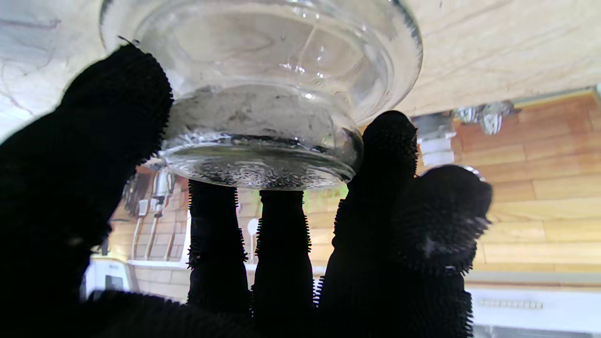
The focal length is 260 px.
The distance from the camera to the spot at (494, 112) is 0.38 m.
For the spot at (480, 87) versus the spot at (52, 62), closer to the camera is the spot at (52, 62).
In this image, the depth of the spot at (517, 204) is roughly 0.34 m.
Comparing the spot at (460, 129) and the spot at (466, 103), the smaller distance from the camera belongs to the spot at (466, 103).
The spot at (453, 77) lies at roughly 0.24 m from the camera.
